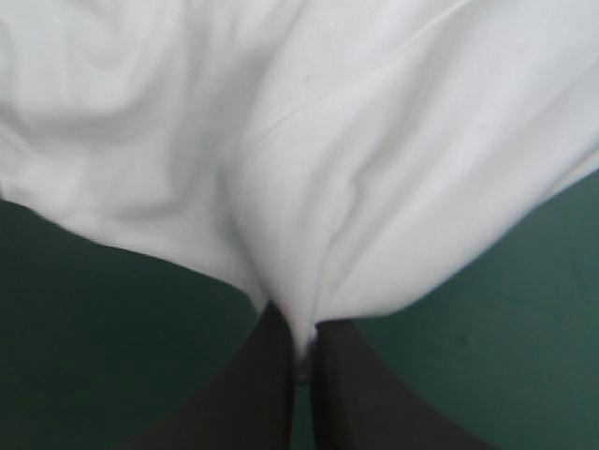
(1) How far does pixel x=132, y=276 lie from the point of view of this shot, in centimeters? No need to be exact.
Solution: It's 23 centimeters away.
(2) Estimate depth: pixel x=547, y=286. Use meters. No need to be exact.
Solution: Maybe 0.19 meters.
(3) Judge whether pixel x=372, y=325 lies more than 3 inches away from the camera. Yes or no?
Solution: Yes
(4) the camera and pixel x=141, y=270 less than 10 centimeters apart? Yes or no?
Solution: No
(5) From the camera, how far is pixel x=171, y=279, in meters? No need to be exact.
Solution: 0.23 meters, roughly.
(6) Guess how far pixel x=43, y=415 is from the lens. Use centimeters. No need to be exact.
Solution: Depth: 25 centimeters.
